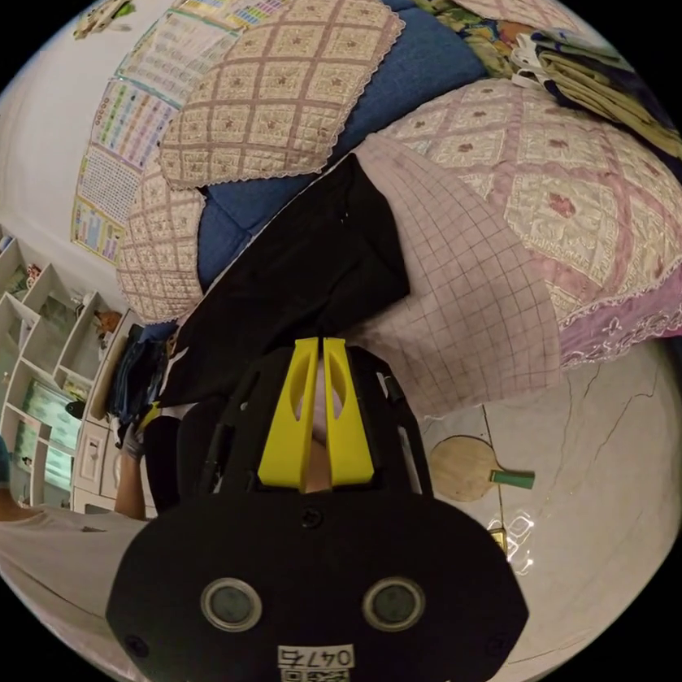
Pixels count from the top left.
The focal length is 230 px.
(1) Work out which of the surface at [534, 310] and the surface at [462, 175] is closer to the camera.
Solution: The surface at [534, 310]
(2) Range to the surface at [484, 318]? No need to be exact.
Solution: 23cm
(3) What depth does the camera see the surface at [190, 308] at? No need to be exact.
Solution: 115cm
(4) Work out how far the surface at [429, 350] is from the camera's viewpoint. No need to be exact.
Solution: 26cm
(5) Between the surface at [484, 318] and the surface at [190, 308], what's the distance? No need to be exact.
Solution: 140cm
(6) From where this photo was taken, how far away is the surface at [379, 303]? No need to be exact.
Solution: 28cm
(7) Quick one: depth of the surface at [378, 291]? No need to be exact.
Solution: 28cm
